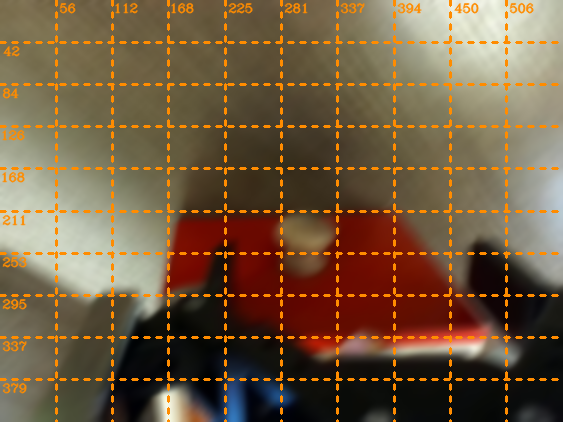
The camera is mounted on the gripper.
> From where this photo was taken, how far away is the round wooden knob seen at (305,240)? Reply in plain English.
From where the picture was taken, the round wooden knob seen at (305,240) is about 7.1 inches away.
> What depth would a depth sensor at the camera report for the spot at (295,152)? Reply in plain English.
Looking through the camera, the spot at (295,152) is about 8.3 inches away.
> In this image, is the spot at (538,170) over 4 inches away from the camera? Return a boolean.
True
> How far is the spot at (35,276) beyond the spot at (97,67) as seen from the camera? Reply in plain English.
From the camera, the spot at (35,276) is more distant than the spot at (97,67) by 2.1 inches.
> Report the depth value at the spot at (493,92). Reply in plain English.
Relative to the camera, the spot at (493,92) sits at a depth of 8.0 inches.
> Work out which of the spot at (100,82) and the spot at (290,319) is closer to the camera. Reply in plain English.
Between the spot at (100,82) and the spot at (290,319), the one more in the foreground is the spot at (290,319).
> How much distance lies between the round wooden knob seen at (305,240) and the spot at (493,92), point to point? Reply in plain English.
The actual distance between the round wooden knob seen at (305,240) and the spot at (493,92) is close to 4.5 inches.
